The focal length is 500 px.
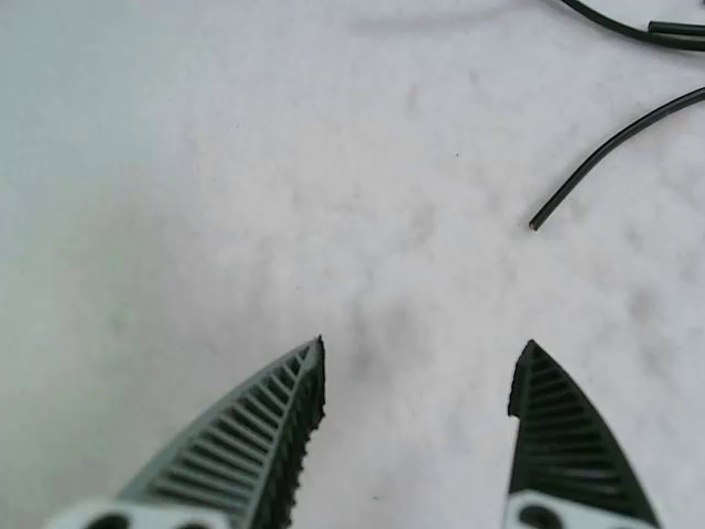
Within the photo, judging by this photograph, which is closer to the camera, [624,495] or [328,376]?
[624,495]

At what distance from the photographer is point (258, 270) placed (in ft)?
0.545

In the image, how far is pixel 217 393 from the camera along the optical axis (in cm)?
16.1

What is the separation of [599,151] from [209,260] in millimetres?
128

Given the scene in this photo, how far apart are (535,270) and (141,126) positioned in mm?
144

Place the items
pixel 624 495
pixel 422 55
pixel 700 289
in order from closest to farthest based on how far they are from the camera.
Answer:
pixel 624 495, pixel 700 289, pixel 422 55

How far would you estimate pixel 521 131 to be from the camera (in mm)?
160

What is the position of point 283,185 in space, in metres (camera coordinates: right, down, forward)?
(-0.020, -0.025, 0.170)

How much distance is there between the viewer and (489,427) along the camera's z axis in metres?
0.147

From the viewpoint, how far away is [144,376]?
0.166 meters

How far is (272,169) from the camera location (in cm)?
17.1

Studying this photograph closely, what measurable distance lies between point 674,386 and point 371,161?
0.363 ft

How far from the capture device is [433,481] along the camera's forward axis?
14.7 cm

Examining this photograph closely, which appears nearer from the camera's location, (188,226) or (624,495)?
(624,495)

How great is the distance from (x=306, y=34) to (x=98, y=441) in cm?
15.5

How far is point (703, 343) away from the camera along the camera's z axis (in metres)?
0.142

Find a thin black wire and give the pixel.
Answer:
[537, 224]

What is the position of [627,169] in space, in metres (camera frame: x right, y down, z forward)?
(0.087, -0.027, 0.152)
